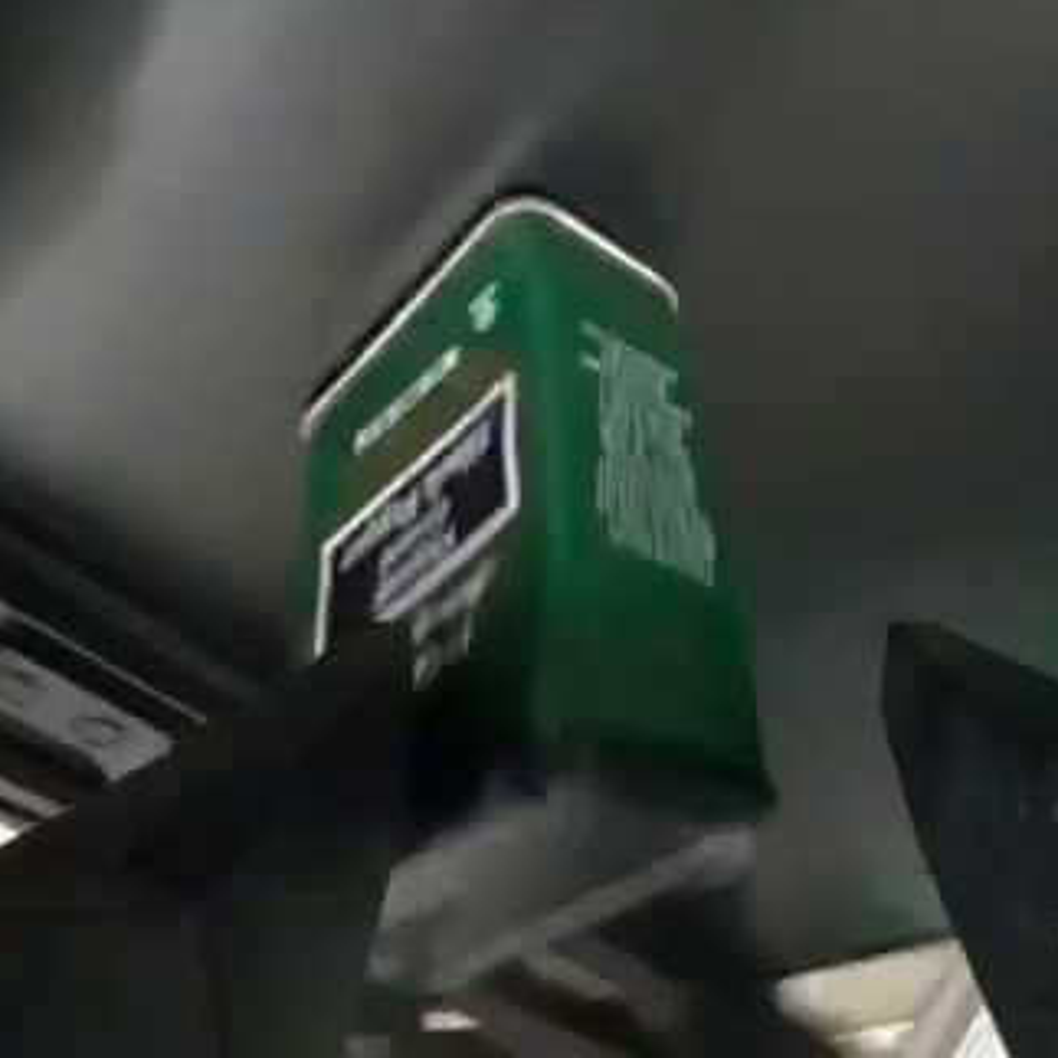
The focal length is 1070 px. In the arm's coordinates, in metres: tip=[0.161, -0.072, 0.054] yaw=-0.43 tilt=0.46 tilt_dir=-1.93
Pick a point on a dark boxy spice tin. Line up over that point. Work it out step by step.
Dark boxy spice tin: at (548, 535)
Spot straight below the gripper: (654, 663)
Error right in the image ≈ -0.010 m
Error up in the image ≈ 0.014 m
Image right, in the arm's axes = (cos(yaw), sin(yaw)) = (cos(-0.43), sin(-0.43)) = (0.909, -0.417)
Image up, in the arm's axes = (-sin(yaw), cos(yaw)) = (0.417, 0.909)
Move = error right * image right + error up * image up = -0.010 * (0.909, -0.417) + 0.014 * (0.417, 0.909) = (-0.003, 0.017) m
New position = tip + move = (0.161, -0.072) + (-0.003, 0.017) = (0.158, -0.055) m
Distance to move = sqrt((-0.003)^2 + 0.017^2) = 0.017 m
Lined up before moving (within 0.02 m)? 0.017 < 0.02, so yes
